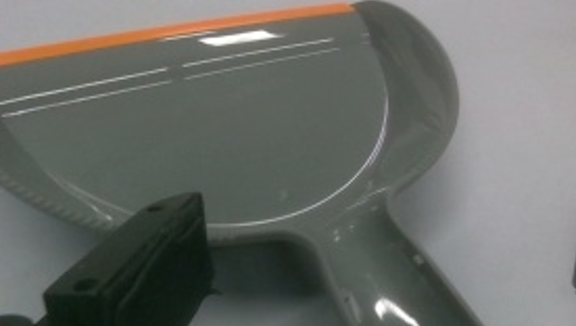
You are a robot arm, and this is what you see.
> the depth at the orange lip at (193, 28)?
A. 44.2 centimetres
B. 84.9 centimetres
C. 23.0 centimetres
C.
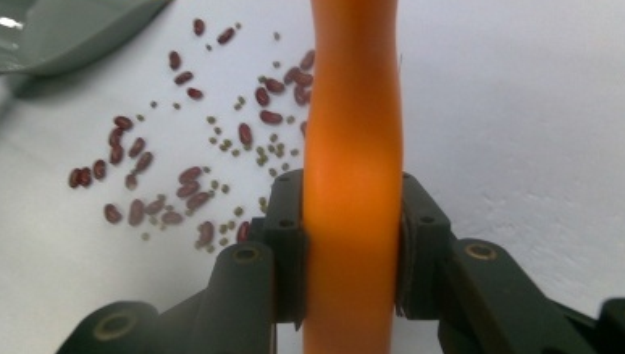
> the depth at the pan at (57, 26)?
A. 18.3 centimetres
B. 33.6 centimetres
B.
